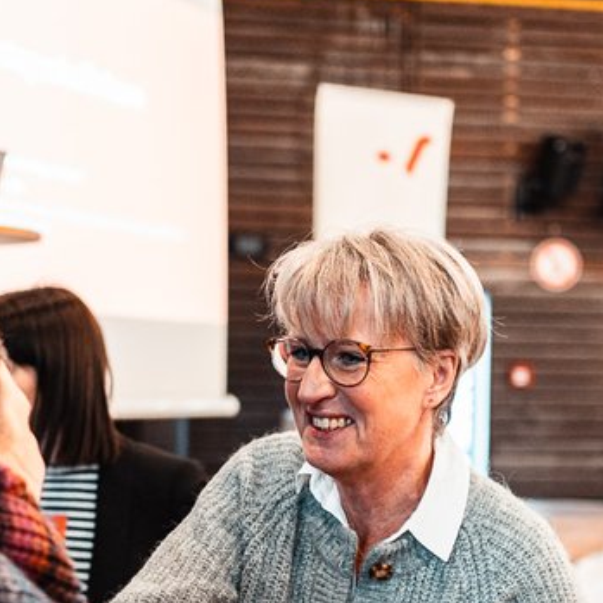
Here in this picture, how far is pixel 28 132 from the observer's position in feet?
18.2

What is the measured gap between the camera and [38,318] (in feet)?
8.27

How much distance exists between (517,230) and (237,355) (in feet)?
6.55

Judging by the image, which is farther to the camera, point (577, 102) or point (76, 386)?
point (577, 102)

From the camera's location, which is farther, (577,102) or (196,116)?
(577,102)

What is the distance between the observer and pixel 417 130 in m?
8.29

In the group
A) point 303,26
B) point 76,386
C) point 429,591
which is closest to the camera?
point 429,591

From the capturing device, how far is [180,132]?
262 inches

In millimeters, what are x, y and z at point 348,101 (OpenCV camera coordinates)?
(254, -1082, 8236)

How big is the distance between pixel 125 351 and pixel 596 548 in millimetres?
2208

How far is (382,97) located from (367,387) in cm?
683

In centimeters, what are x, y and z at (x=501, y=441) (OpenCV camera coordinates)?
(130, 90, 967)

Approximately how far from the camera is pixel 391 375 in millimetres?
1600

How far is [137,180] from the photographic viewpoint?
20.7 feet

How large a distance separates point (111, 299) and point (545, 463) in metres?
4.49

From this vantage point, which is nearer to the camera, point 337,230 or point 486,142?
point 337,230

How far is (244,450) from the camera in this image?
70.0 inches

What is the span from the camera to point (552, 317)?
9.78 m

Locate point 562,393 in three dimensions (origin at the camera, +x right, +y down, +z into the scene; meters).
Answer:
(1.70, 0.60, 9.76)

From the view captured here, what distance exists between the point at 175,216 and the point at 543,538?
16.5 ft

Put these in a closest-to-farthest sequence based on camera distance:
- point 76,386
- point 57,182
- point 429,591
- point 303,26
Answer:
point 429,591, point 76,386, point 57,182, point 303,26

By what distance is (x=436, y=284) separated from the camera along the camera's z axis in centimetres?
161

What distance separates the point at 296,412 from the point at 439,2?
8.53 m
